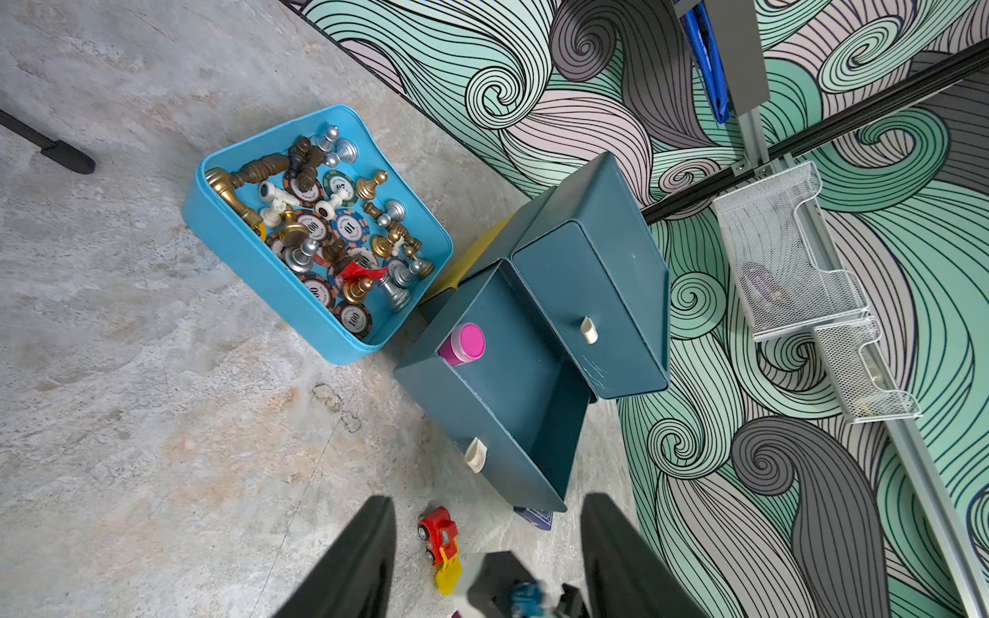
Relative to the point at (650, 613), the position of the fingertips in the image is higher.
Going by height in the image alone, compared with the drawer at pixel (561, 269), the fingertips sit lower.
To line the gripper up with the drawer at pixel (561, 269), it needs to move 6.6 cm to the right.
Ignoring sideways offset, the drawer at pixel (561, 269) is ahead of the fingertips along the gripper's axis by 23.3 cm.
